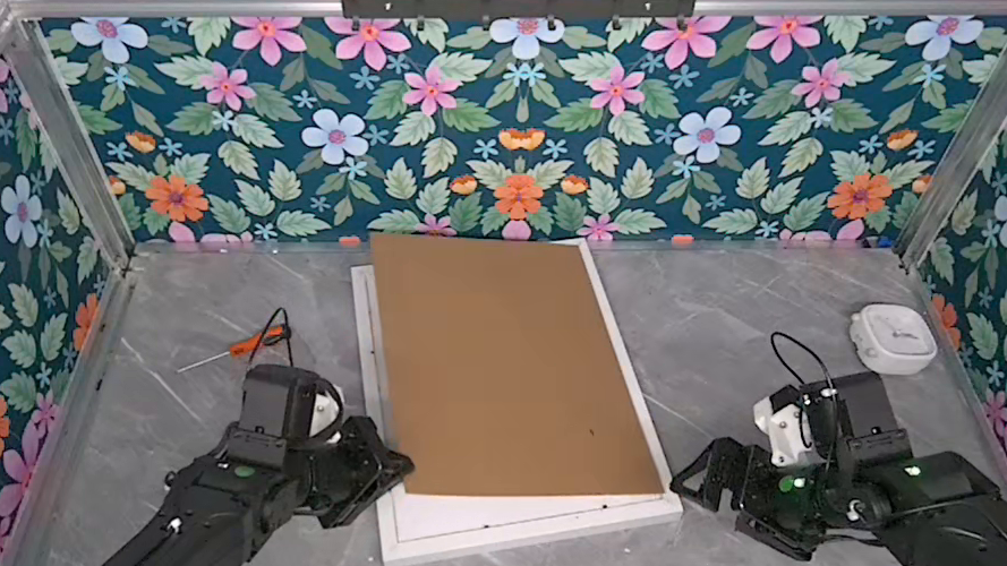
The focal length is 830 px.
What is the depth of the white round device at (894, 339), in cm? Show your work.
Real span ≈ 11.6 cm
Edges: (850, 339), (937, 339)
Span in the image = 937 - 850 = 87 px
Depth = focal length * real span / span in the image = 830 * 11.6 / 87 = 110.7 cm
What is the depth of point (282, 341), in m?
1.104
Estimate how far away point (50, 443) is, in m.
1.068
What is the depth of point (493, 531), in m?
0.921
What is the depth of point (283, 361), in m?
1.098
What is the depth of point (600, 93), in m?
1.065
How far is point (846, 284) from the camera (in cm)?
118.5
